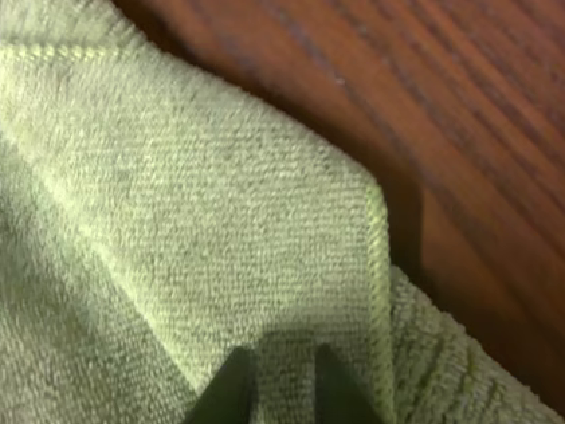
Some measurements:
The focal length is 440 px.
Need depth of pixel (x=169, y=89) from the camera. Answer in inches.
=> 3.8 inches
does pixel (x=341, y=403) sit further than 5.1 inches away from the lens
True or false?
=> false
How far back from the lens is pixel (x=534, y=145)? Answer in inches.
=> 4.2 inches
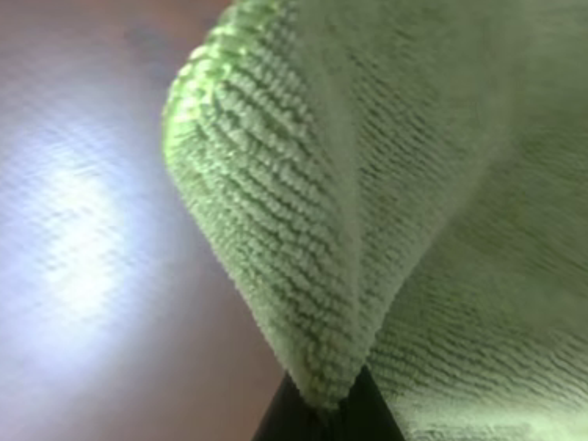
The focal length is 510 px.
Need depth of pixel (x=101, y=247) from the camera. Answer in inches.
=> 6.8 inches
does pixel (x=141, y=142) sit further than 12 inches away from the lens
True or false?
=> false
How far back from the lens is pixel (x=336, y=357)? Answer in inches.
=> 3.4 inches
